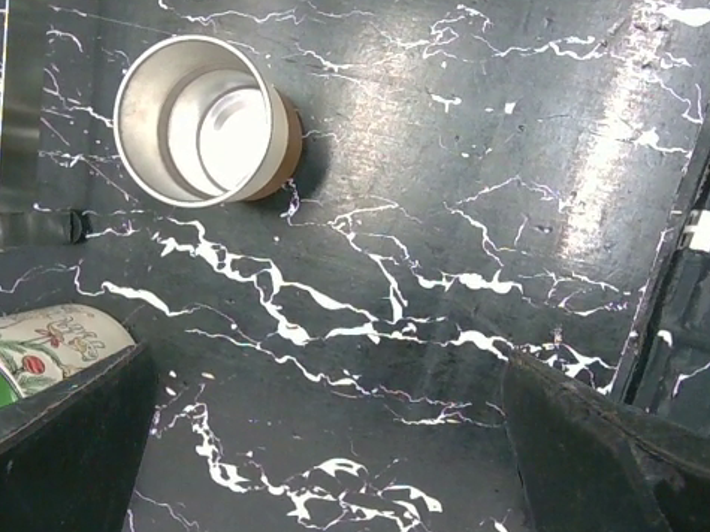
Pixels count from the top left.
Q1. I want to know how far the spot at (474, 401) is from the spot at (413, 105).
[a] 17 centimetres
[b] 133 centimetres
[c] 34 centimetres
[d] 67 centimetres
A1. [a] 17 centimetres

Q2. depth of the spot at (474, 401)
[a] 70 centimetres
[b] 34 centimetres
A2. [b] 34 centimetres

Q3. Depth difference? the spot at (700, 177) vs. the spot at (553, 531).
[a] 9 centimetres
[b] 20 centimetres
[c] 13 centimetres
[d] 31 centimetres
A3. [b] 20 centimetres

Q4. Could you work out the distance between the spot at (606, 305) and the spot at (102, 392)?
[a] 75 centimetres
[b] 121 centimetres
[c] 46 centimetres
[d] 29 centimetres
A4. [d] 29 centimetres

